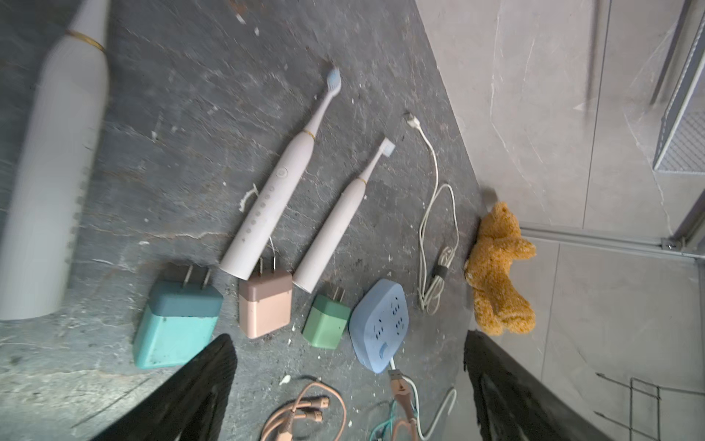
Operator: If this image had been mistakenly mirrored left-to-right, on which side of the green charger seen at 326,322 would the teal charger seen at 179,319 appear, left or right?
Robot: Right
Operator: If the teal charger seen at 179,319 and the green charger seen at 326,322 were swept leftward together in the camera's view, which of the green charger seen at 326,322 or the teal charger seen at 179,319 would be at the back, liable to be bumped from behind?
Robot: The green charger
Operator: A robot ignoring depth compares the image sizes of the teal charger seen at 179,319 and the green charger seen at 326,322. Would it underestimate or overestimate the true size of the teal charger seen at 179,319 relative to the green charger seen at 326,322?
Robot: Overestimate
